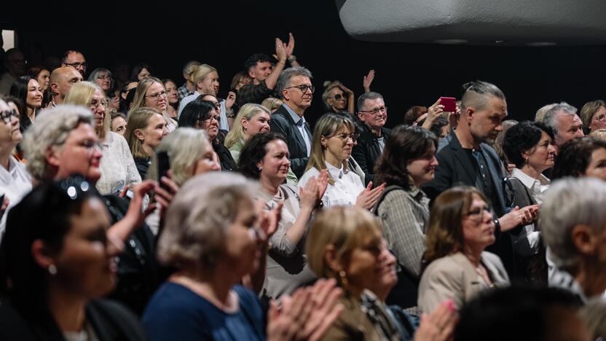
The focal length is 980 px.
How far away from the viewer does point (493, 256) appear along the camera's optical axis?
12.7 feet

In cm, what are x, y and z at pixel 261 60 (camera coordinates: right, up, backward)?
(-35, 92, -827)

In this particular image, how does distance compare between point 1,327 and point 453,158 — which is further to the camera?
point 453,158

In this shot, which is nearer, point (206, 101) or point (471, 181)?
point (471, 181)

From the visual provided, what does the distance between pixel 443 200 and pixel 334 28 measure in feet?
22.0

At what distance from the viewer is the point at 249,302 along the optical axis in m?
2.57

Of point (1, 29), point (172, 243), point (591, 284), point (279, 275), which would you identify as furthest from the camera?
point (1, 29)

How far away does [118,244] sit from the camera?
7.95ft

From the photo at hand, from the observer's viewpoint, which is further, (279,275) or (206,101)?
(206,101)

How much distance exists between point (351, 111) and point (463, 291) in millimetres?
5002

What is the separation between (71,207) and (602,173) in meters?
2.79

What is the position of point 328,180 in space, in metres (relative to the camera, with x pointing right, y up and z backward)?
(0.14, -0.05, -5.15)

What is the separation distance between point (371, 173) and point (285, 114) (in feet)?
2.34

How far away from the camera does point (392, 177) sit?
14.5 feet

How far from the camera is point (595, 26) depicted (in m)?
7.20

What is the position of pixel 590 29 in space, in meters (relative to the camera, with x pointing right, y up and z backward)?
(2.11, 1.04, -7.21)

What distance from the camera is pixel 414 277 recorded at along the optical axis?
158 inches

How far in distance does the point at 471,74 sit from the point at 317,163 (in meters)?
5.15

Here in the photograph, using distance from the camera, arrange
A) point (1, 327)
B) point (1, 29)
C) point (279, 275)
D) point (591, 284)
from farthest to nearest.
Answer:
point (1, 29) > point (279, 275) > point (591, 284) > point (1, 327)

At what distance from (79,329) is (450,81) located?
8307 millimetres

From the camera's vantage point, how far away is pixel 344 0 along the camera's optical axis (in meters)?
7.46

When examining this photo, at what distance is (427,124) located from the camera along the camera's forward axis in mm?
5836

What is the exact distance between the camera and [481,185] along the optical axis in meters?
4.76
